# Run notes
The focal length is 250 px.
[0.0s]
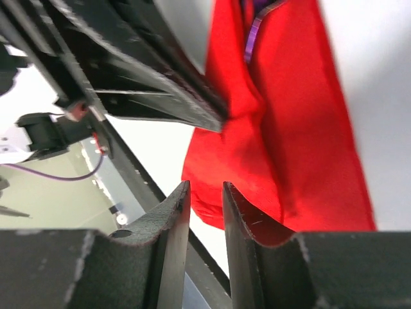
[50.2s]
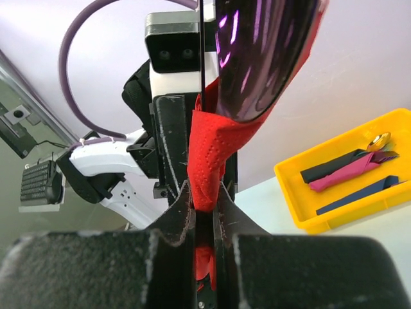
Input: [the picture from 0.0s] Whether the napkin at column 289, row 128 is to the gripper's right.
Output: yes
